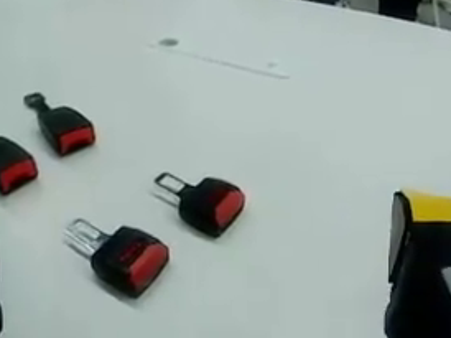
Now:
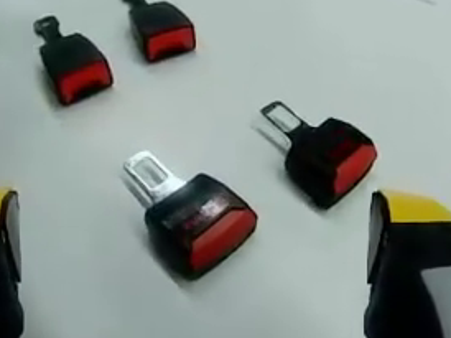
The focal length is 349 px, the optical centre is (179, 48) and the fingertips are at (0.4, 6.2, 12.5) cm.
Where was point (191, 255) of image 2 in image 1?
[131, 277]
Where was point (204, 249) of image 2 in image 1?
[139, 273]
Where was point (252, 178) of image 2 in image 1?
[158, 226]
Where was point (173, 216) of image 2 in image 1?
[112, 255]
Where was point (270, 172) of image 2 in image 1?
[170, 220]
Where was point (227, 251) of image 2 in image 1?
[154, 274]
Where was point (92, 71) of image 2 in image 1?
[22, 166]
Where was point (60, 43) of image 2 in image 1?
out of view
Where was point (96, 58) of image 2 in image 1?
[22, 155]
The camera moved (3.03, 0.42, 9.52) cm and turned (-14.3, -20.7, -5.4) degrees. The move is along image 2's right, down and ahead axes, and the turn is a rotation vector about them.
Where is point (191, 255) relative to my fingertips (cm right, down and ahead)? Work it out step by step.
Same point in image 1: (131, 277)
Lens distortion: too large to triangulate
Depth ~ 15.5 cm
Right of the camera ~ 0.6 cm
Down from the camera ~ 10.5 cm
Offset = (right, down, depth) - fingertips = (0.6, 10.5, 15.5) - (0.4, 6.2, 12.5) = (0.2, 4.3, 3.0) cm
Between the fingers? no
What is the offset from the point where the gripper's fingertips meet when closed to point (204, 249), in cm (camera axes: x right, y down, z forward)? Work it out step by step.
Same point in image 1: (139, 273)
Lens distortion: too large to triangulate
Depth ~ 15.8 cm
Right of the camera ~ 1.3 cm
Down from the camera ~ 10.3 cm
Offset = (right, down, depth) - fingertips = (1.3, 10.3, 15.8) - (0.4, 6.2, 12.5) = (0.9, 4.1, 3.3) cm
Between the fingers? no
